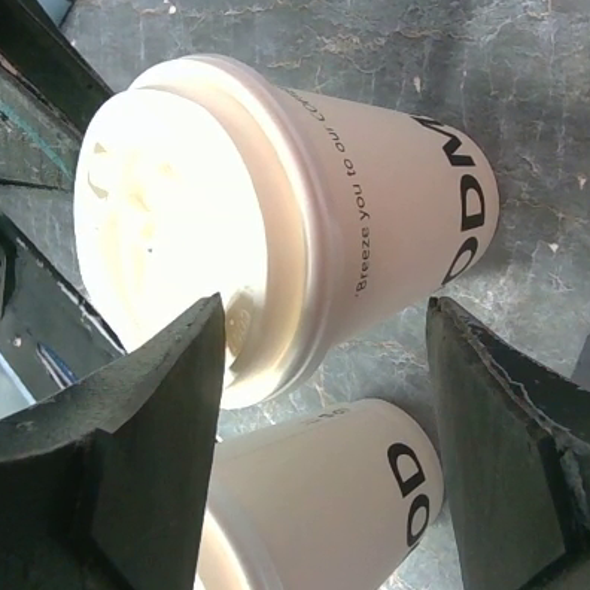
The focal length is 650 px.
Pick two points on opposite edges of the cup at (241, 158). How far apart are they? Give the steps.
True size ~ 8.1 cm
Edge pixels: (176, 60), (358, 333)
Apparent size = sqrt((358 - 176)**2 + (333 - 60)**2) = 328 px
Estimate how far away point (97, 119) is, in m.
0.162
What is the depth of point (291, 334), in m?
0.143
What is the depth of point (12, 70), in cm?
17.2
